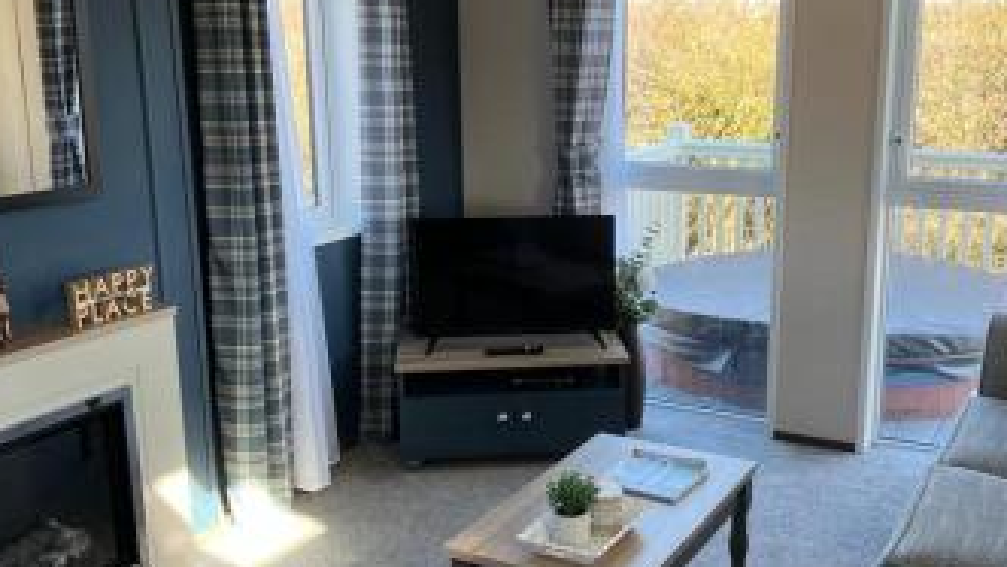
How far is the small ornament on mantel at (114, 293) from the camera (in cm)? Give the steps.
Edge pixels: (66, 304), (154, 285)
Actual span ≈ 24.9 cm
Span in the image = √((154 - 66)² + (304 - 285)²) = 90 px
Focal length ≈ 1100 px
Distance = focal length × actual span / span in the image = 1100 × 24.9 / 90 = 304.3 cm
